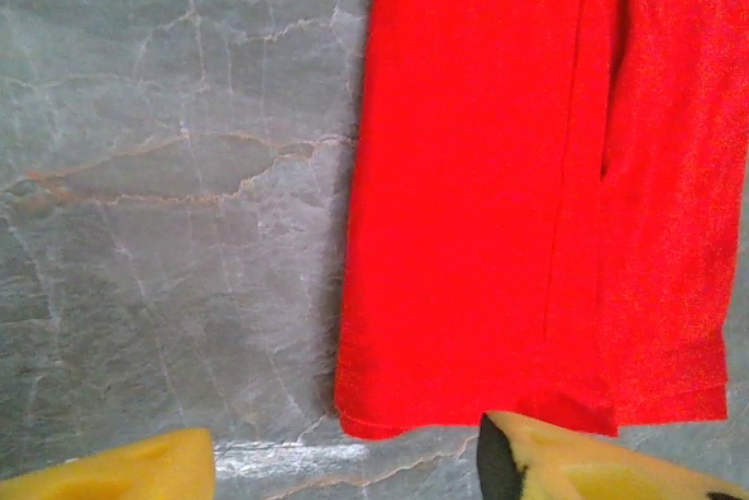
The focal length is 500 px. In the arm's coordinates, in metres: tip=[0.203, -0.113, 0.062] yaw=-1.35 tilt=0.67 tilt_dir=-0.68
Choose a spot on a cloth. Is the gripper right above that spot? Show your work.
Cloth: pixel (548, 180)
Where the gripper would land: (244, 370)
Gap right in the image ~ 0.117 m
Gap up in the image ~ 0.057 m
Image right, in the arm's axes = (cos(yaw), sin(yaw)) = (cos(-1.35), sin(-1.35)) = (0.219, -0.976)
Image up, in the arm's axes = (-sin(yaw), cos(yaw)) = (0.976, 0.219)
Move = gap right * image right + gap up * image up = 0.117 * (0.219, -0.976) + 0.057 * (0.976, 0.219) = (0.081, -0.102) m
Target = tip + move = (0.203, -0.113) + (0.081, -0.102) = (0.284, -0.215) m
Distance to move = sqrt(0.081**2 + (-0.102)**2) = 0.130 m
Lined up (within 0.02 m)? 0.130 >= 0.02, so no
